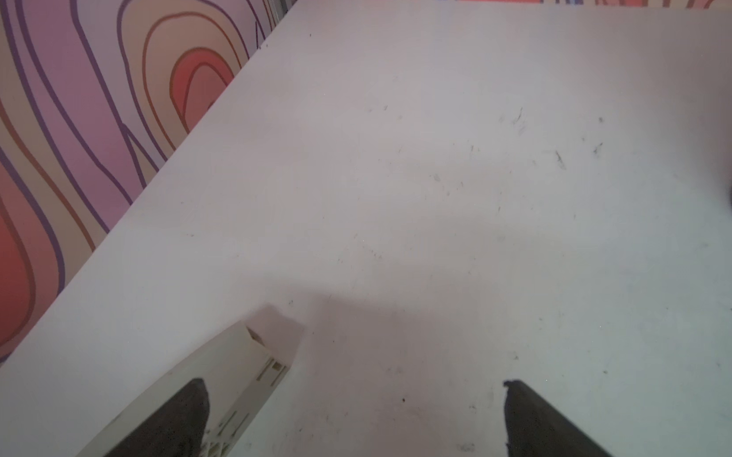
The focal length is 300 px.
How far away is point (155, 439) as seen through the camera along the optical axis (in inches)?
2.70

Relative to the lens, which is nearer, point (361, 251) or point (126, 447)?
point (126, 447)

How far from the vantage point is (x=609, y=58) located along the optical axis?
26.9 centimetres

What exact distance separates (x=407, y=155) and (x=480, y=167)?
5.4 cm

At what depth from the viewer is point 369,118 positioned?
0.26 m

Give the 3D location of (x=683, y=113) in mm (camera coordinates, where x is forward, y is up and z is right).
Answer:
(228, 78, 230)

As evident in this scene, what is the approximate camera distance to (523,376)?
151 mm

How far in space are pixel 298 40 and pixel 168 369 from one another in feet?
1.10

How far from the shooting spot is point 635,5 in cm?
32.8

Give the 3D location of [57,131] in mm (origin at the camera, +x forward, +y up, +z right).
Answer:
(199, 65, -219)

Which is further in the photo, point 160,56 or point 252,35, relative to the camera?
point 252,35

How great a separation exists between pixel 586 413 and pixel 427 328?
77mm

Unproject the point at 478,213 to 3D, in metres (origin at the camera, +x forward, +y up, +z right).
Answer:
(0.201, 0.009, 0.074)

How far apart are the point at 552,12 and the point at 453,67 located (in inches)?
5.22

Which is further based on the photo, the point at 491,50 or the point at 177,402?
the point at 491,50

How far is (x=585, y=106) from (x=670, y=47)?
0.11m

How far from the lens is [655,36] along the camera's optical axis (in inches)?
11.01

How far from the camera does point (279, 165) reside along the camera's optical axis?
0.788 feet

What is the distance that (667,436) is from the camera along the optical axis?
13.6cm

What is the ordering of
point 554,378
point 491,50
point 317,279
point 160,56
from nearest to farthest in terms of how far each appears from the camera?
point 554,378, point 317,279, point 160,56, point 491,50

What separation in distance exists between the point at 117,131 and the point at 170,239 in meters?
0.11

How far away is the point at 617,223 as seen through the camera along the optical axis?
18.8 centimetres

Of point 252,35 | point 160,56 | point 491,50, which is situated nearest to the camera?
point 160,56
